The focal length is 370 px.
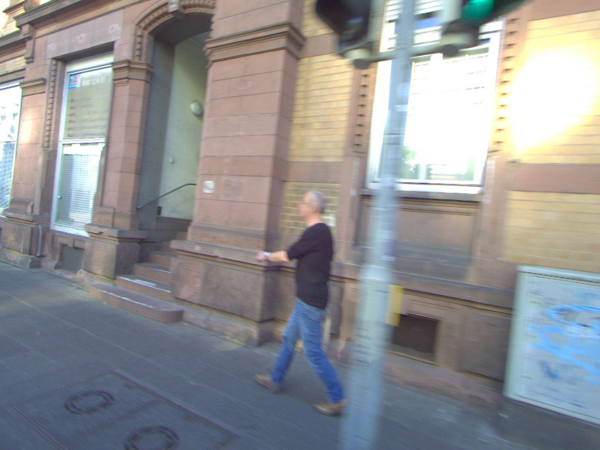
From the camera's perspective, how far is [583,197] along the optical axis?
298 centimetres

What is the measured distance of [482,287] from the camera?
332 cm

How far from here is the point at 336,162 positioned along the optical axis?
419cm

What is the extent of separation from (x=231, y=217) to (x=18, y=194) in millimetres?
5745

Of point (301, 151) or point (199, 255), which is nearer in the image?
point (301, 151)

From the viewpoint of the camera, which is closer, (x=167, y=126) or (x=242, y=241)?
(x=242, y=241)

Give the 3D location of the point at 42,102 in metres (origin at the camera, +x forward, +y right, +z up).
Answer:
(7.17, -4.96, 2.26)

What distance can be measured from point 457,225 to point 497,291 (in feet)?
2.31

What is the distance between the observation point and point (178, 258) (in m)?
5.83

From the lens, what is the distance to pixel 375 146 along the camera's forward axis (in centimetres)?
419

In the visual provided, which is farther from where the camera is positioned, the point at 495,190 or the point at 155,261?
the point at 155,261

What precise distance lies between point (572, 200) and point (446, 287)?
47.6 inches

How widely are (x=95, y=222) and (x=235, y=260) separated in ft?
10.2

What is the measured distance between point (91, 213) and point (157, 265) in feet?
5.94

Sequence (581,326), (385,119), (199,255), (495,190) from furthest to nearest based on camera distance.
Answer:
1. (199,255)
2. (495,190)
3. (581,326)
4. (385,119)

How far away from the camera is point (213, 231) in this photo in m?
4.60

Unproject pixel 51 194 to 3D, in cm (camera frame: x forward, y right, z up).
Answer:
(716, -481, 57)

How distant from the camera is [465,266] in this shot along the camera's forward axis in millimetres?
3369

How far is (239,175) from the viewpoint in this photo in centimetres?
449

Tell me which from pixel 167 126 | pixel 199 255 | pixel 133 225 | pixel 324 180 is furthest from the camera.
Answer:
pixel 167 126

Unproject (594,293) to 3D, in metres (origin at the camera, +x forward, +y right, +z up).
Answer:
(2.58, 2.06, -0.46)

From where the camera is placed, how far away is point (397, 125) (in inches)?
68.0

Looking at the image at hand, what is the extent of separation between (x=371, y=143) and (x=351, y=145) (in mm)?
233
